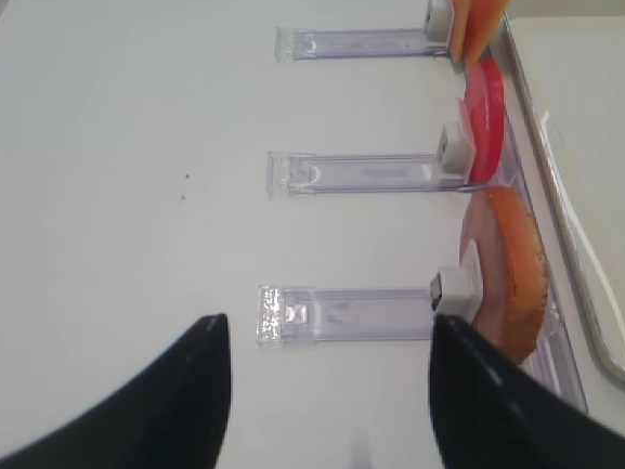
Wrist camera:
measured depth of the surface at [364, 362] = 32.0 centimeters
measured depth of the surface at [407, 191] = 38.5 centimeters
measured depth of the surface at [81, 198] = 39.4 centimeters
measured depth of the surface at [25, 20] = 51.6 centimeters
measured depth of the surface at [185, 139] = 42.2 centimeters
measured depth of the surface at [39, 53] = 48.6 centimeters
